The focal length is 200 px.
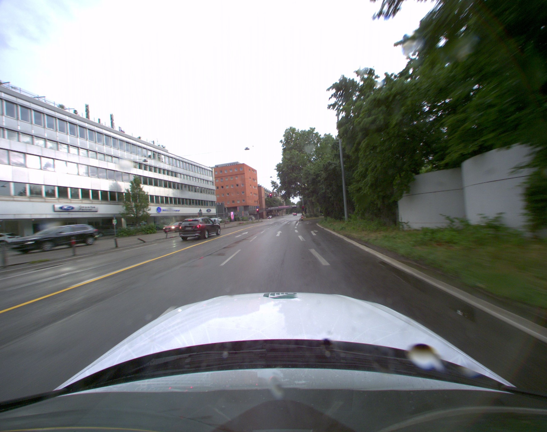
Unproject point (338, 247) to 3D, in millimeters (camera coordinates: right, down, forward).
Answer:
(2713, 1454, 9092)

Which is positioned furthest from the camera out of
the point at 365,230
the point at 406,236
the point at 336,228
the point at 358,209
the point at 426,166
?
the point at 336,228

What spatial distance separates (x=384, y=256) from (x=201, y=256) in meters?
6.62

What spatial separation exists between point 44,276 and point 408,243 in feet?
38.6

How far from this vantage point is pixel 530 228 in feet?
19.3

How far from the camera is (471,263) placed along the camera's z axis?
460 centimetres

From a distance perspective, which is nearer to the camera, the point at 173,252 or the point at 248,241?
the point at 173,252

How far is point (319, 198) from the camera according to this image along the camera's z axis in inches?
1205

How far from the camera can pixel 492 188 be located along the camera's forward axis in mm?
6827

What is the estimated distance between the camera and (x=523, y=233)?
6.12 meters

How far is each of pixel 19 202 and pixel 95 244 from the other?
1613 cm

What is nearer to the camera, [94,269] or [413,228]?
[94,269]

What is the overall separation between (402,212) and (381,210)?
5312mm

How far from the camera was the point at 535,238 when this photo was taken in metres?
5.74

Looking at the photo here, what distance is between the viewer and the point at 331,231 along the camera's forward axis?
54.7 feet

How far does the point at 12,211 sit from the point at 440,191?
128ft

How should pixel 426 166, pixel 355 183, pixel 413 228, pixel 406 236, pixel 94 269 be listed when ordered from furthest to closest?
pixel 355 183 > pixel 413 228 > pixel 426 166 > pixel 406 236 > pixel 94 269

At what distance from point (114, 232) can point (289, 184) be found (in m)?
39.4

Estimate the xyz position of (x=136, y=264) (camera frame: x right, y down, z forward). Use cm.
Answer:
(-485, 169, 701)

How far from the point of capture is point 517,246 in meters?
5.05

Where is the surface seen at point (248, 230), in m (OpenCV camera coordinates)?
(-3.16, 1.70, 22.06)

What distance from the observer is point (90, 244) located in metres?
16.4

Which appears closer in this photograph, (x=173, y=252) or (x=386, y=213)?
(x=173, y=252)
